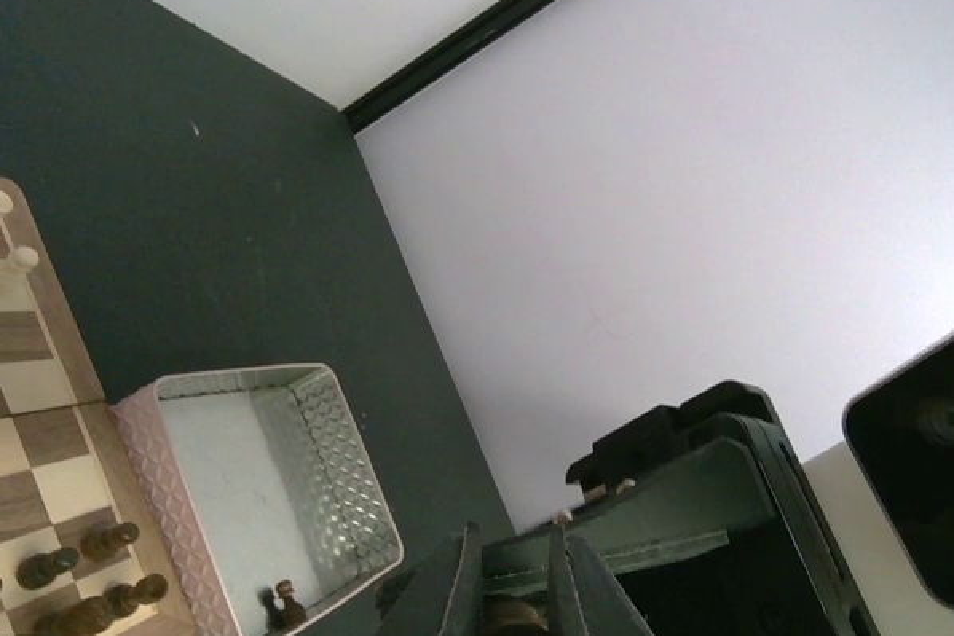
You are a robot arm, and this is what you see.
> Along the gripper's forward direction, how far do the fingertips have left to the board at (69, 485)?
18.1 centimetres.
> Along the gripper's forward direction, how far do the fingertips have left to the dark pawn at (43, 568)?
13.4 centimetres.
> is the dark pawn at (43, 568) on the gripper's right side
No.
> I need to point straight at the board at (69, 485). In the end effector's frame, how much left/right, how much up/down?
Left by 23.0 centimetres; down by 12.8 centimetres.
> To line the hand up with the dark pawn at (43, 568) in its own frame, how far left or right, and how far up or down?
Left by 21.4 centimetres; down by 13.8 centimetres.
